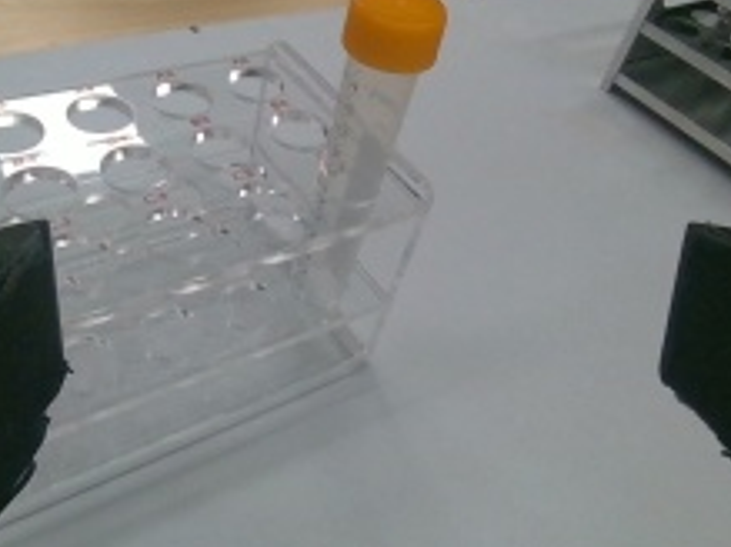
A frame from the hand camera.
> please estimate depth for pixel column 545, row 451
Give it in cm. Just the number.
23.2
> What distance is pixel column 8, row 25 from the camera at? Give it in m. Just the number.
0.363
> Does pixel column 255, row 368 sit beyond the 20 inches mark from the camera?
nope
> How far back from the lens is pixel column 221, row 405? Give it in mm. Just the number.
210
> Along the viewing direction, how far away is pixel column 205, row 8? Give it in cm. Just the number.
41.8
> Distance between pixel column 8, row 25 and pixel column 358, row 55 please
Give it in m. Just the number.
0.296
